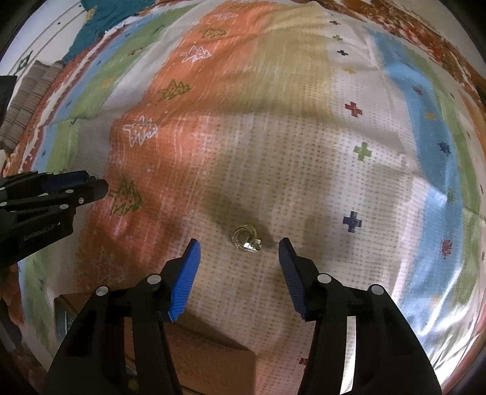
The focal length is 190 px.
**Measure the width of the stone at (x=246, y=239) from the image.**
Approx. 2.0 cm.

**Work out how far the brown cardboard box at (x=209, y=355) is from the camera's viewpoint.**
Approx. 9.8 cm.

